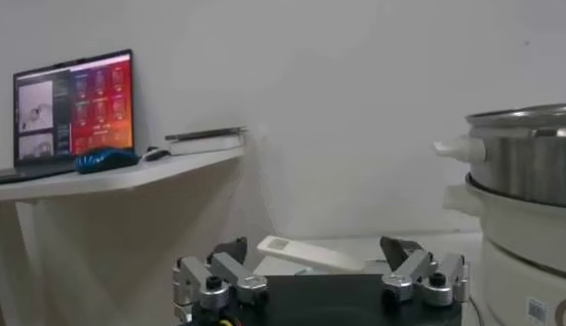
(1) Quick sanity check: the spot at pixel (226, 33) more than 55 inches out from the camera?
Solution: No.
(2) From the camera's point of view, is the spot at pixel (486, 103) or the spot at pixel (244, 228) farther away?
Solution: In this photo, of the spot at pixel (244, 228) and the spot at pixel (486, 103), the more distant one is the spot at pixel (244, 228).
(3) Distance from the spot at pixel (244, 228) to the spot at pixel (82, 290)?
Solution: The distance from the spot at pixel (82, 290) to the spot at pixel (244, 228) is 23.4 inches.
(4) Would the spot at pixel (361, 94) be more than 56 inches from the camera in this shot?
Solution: No.
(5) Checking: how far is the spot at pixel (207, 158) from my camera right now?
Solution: Seen from the camera, the spot at pixel (207, 158) lies at a depth of 24.5 inches.
